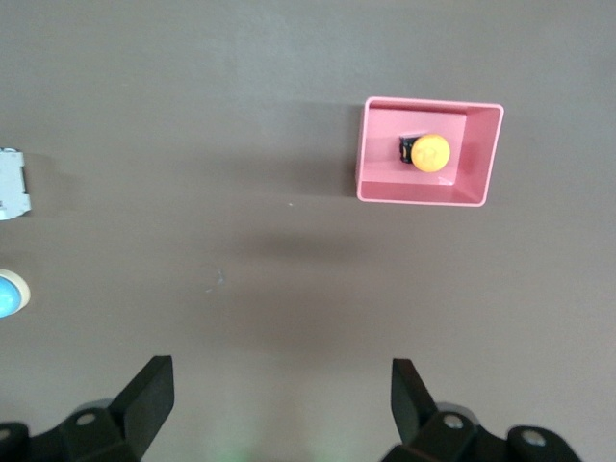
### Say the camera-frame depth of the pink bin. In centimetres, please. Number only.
44.3

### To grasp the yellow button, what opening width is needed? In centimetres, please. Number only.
4.0

